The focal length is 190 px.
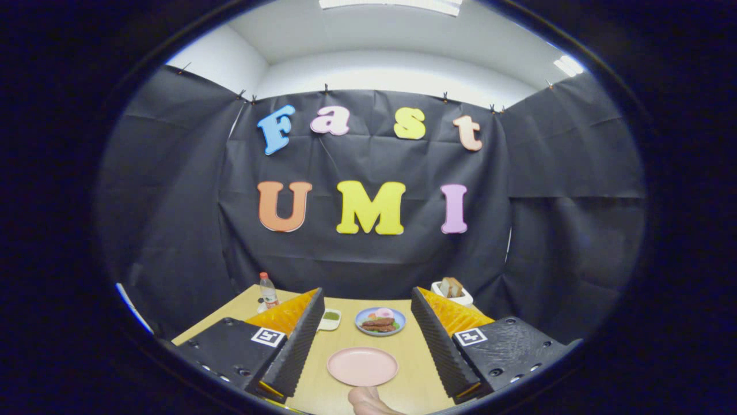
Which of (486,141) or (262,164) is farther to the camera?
(486,141)

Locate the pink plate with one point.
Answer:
[363,366]

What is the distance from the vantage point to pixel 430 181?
976 millimetres

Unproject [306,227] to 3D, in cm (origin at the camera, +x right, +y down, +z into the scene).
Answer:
(-34.7, 9.7, 91.4)

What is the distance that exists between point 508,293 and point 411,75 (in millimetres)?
1894

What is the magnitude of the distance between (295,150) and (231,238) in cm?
70.7

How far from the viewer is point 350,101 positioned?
0.96 m

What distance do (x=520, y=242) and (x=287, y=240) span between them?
135.2 cm

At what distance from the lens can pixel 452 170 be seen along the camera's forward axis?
0.99 meters

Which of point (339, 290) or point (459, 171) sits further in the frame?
point (459, 171)

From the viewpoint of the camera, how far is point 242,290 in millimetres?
833

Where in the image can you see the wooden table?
[417,358]

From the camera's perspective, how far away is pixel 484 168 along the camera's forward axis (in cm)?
97.5

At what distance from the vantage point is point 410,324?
599mm

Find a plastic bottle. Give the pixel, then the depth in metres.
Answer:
(267, 291), 0.540 metres

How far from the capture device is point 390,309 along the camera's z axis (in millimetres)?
687

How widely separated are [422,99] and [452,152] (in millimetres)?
487

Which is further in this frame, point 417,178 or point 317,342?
point 417,178

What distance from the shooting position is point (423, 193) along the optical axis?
971 mm

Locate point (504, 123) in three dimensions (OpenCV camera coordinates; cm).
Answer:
(94.4, -73.4, 93.2)
